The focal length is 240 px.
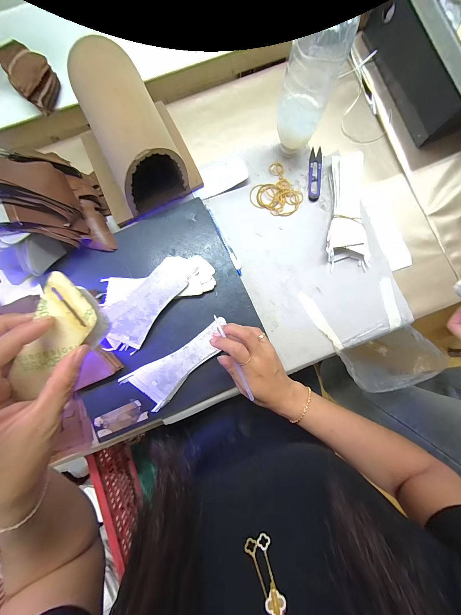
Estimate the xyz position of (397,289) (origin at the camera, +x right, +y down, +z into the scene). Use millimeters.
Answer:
(286, -30, 414)

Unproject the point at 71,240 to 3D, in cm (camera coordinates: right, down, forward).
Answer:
(-23.6, -9.9, 35.9)

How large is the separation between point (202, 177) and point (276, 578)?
0.494 meters

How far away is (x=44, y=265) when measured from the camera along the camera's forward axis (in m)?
0.368

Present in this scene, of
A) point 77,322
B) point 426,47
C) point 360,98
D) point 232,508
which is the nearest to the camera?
point 77,322

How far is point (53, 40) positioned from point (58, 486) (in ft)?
2.315

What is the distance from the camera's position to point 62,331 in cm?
18.2

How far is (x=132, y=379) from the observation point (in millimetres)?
373

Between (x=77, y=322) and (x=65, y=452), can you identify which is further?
(x=65, y=452)

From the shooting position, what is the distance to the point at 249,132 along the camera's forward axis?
0.440 meters

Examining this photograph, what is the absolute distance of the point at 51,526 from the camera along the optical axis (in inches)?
8.72

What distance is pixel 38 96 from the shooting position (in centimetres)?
38.1

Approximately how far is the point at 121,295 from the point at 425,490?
45.9 centimetres

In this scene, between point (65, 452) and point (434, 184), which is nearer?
point (65, 452)

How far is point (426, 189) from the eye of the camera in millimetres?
435

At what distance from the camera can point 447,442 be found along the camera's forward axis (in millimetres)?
468

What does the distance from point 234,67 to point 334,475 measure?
635mm

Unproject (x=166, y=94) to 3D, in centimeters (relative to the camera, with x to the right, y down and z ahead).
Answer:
(-11.3, -37.9, 43.0)

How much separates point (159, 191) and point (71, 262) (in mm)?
187

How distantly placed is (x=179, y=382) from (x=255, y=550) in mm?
225

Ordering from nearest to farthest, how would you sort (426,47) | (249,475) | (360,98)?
(249,475) < (426,47) < (360,98)

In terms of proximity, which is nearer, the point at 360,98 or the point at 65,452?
the point at 65,452

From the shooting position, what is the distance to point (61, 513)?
234 mm
